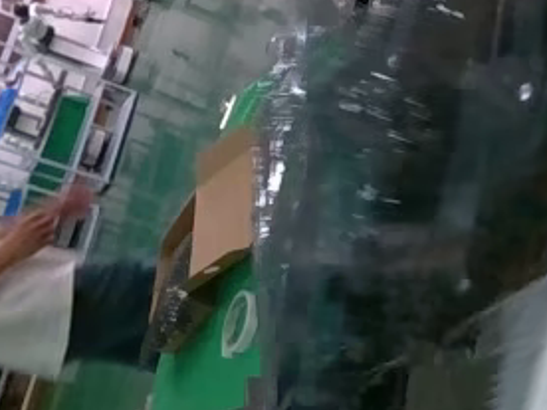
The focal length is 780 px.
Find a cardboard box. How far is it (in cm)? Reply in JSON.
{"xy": [215, 218], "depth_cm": 124.6}
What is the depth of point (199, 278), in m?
1.17
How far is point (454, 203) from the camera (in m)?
0.22
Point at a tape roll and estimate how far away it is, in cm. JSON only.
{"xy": [240, 313], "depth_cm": 110.6}
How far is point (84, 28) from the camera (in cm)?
787.0
